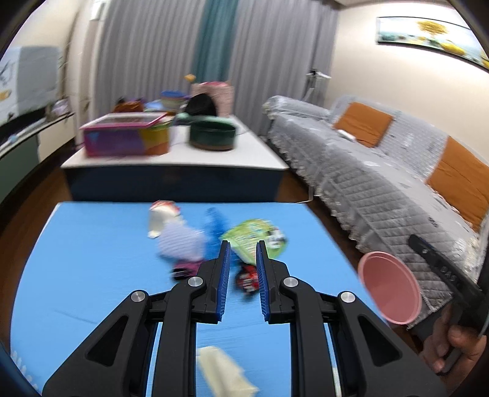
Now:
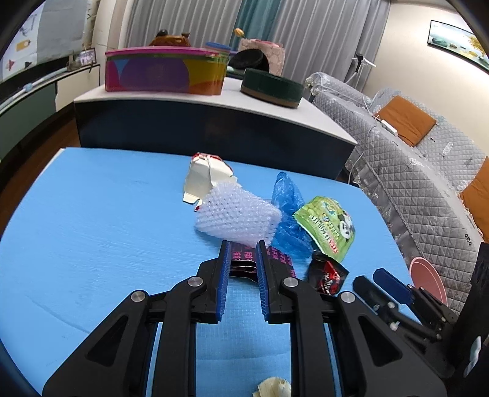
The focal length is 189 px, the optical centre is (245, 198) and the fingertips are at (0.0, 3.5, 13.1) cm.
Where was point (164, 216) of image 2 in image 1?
[136, 249]
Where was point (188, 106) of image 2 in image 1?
[144, 167]
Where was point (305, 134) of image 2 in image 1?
[240, 172]
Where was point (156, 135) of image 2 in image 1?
[126, 190]
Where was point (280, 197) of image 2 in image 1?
[208, 226]
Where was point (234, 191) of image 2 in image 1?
[179, 227]
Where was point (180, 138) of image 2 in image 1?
[143, 190]
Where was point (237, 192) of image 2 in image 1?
[181, 227]
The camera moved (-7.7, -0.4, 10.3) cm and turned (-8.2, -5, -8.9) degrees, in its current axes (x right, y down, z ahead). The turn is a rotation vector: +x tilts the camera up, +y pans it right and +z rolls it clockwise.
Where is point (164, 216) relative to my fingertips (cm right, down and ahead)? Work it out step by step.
Match in image 1: (136, 249)
Lens distortion: too large to triangulate
Depth by eye ≈ 21.6 cm
Right of the camera ≈ -9.9 cm
Down from the camera ≈ 2.1 cm
From the fingertips = (right, down, depth) − fingertips = (-9.9, 2.1, 21.6) − (0.0, 3.5, 13.1) = (-9.9, -1.4, 8.5) cm
Would closing now pinch that exact spot? no
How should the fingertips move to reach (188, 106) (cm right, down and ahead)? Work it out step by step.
Match in image 1: (144, 167)
Lens distortion: too large to triangulate
Depth by eye ≈ 26.6 cm
Right of the camera ≈ -9.0 cm
Down from the camera ≈ -14.8 cm
From the fingertips = (right, down, depth) − fingertips = (-9.0, -14.8, 26.6) − (0.0, 3.5, 13.1) = (-9.0, -18.3, 13.5) cm
Would closing now pinch that exact spot? no
